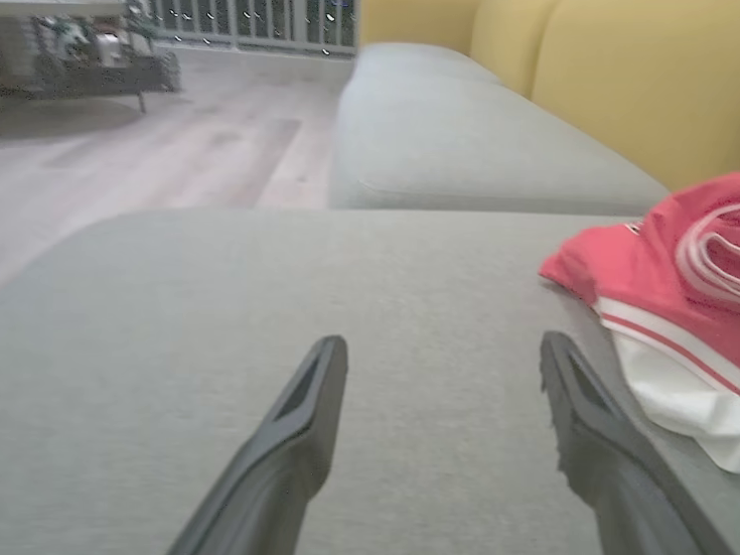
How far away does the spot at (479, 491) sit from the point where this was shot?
22.1 cm

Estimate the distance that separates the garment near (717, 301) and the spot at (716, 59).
72.6 cm

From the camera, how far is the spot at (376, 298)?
35.4 cm

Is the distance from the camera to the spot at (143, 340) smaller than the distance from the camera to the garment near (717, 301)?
no

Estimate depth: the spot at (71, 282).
38.7 cm

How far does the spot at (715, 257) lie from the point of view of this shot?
25.3 cm

